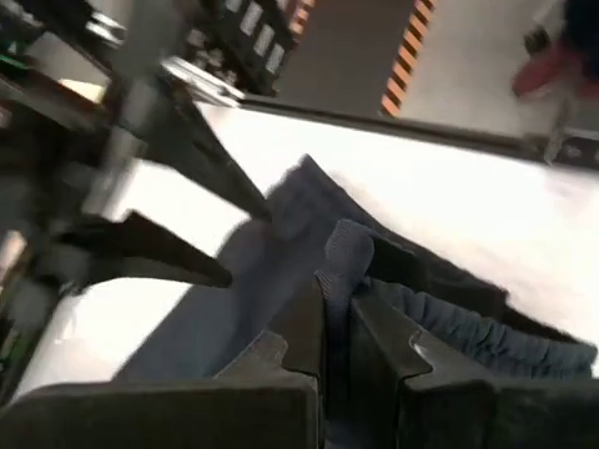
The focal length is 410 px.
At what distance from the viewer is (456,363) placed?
0.062 m

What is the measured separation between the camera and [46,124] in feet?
0.524

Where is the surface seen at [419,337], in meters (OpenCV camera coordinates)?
(0.021, 0.020, 0.072)

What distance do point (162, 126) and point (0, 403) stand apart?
1.251 ft

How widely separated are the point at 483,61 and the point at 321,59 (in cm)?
53.7

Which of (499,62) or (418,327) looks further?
(499,62)

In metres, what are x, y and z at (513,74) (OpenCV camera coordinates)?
(0.614, -0.431, 1.160)

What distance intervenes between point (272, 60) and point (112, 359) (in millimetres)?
472

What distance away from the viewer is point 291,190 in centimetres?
34.4

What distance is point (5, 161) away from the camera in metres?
0.150

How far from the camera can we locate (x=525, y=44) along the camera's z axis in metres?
1.158

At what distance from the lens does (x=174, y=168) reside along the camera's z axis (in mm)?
203

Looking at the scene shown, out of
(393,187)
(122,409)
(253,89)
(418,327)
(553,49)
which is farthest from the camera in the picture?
(553,49)

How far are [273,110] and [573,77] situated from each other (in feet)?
3.385

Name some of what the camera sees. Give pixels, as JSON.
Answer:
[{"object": "black garment", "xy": [345, 255]}, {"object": "gathered elastic hem", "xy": [479, 331]}]

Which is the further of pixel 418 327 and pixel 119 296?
pixel 119 296

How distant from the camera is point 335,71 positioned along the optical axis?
139.9 centimetres

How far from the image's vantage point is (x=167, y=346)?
35.1 cm
